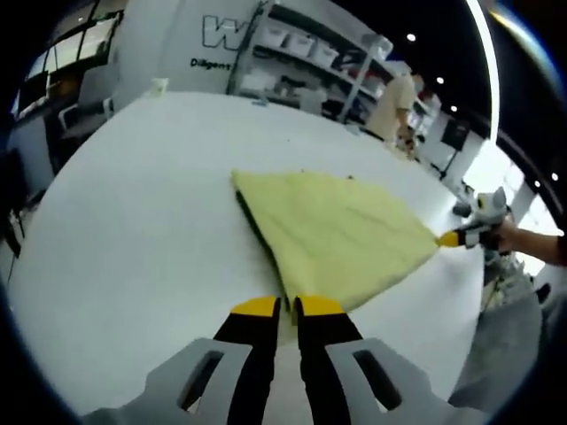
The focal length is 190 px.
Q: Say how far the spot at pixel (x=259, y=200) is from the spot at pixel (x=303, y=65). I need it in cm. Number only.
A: 289.2
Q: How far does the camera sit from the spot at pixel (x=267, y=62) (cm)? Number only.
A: 194.0
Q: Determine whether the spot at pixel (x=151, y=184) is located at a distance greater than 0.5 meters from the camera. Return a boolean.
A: false
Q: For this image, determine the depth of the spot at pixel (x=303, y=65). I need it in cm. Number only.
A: 215.2
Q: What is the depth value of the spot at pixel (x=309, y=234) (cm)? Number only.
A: 20.0
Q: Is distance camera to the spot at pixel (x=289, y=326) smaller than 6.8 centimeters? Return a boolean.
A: false
